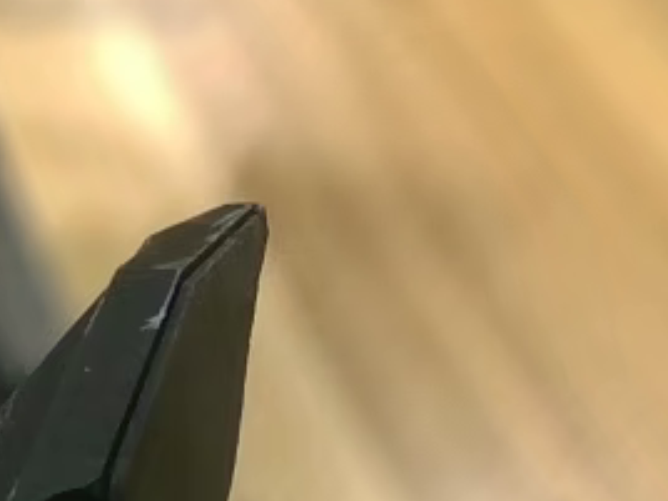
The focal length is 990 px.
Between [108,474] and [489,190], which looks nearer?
[108,474]

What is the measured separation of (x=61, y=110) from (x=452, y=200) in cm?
12.4

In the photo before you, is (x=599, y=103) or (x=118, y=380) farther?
(x=599, y=103)

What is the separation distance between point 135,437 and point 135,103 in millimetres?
242

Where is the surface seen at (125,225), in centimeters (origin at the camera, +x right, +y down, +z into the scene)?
(-5.9, -0.8, 29.5)

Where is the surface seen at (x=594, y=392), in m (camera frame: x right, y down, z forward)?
(0.071, 0.039, 0.266)

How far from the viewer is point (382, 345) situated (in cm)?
27.5

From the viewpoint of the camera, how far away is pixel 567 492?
25.5cm

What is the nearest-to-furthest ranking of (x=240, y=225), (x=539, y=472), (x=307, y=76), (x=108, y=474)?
(x=108, y=474), (x=240, y=225), (x=539, y=472), (x=307, y=76)

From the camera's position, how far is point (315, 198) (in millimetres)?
298

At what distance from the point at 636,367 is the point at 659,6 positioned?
5.32 inches

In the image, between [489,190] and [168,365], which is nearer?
[168,365]

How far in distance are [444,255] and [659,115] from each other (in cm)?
8.7

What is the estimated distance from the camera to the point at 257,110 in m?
0.313

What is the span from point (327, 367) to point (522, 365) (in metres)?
0.053

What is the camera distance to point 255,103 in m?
0.314

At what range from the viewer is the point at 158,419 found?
90mm

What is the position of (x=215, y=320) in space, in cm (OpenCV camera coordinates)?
(-1.2, 0.7, 10.8)

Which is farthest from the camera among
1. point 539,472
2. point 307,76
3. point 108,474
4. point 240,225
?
point 307,76

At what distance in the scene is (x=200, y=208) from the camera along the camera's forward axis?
297 mm

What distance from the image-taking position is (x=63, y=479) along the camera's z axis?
0.080 m

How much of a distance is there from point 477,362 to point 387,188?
0.061m

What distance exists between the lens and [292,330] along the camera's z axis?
0.913 feet
